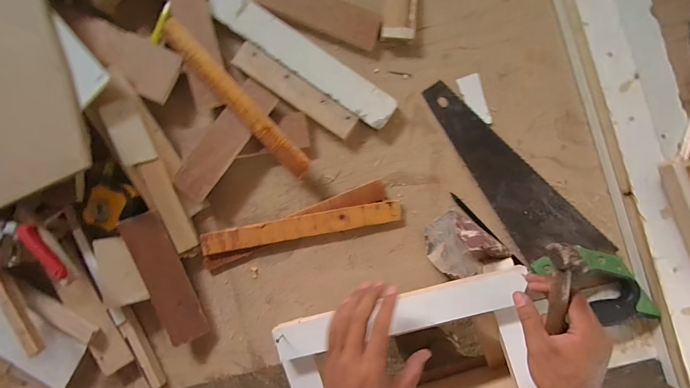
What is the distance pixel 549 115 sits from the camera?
1.460ft

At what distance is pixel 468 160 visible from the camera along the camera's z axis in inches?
17.64

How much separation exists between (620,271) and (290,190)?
0.482 m

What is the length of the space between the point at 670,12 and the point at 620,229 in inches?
13.14

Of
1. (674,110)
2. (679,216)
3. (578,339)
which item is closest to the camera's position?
(578,339)

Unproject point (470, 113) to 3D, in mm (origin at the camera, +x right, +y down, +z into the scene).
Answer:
(190, -123, 452)

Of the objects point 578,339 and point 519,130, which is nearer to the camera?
point 578,339

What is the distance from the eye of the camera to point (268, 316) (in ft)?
1.505

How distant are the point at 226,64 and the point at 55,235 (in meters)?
0.349

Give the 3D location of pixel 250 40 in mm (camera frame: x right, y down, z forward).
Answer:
(-143, -232, 450)

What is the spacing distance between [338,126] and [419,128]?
0.406 feet

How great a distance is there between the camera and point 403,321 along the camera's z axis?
413 millimetres

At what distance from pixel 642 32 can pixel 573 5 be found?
98 mm

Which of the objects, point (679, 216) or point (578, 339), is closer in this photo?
point (578, 339)

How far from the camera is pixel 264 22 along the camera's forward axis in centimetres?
44.9

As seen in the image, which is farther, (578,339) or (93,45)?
(93,45)

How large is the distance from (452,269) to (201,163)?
0.401m

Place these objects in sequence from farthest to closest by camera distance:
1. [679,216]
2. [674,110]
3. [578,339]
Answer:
[674,110] > [679,216] > [578,339]

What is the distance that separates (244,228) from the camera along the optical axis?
44.8 cm

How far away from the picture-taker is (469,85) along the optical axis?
0.455 metres

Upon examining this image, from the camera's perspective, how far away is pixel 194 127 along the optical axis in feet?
1.503

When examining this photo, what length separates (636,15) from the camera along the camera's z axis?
41.6cm

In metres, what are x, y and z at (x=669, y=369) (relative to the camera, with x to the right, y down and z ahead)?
(0.456, 0.247, 0.419)
